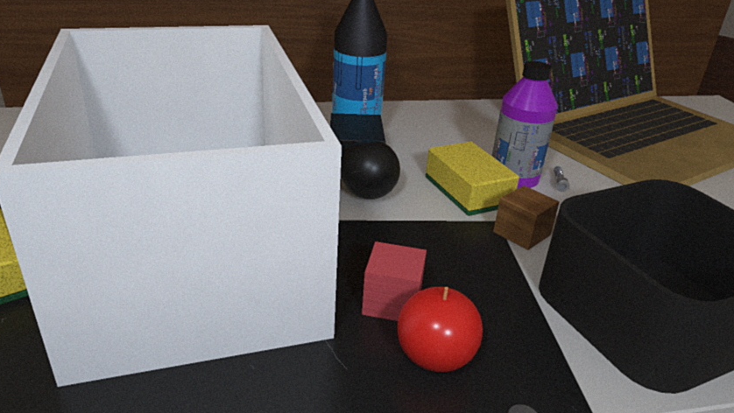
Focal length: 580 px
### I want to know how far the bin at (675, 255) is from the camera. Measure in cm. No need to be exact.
57

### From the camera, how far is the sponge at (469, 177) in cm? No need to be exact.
63

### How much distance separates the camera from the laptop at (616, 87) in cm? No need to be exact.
93

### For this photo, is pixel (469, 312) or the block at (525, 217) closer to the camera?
pixel (469, 312)

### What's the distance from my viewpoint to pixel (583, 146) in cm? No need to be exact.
79

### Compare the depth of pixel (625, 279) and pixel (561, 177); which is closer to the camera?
pixel (625, 279)

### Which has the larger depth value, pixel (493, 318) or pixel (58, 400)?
pixel (493, 318)

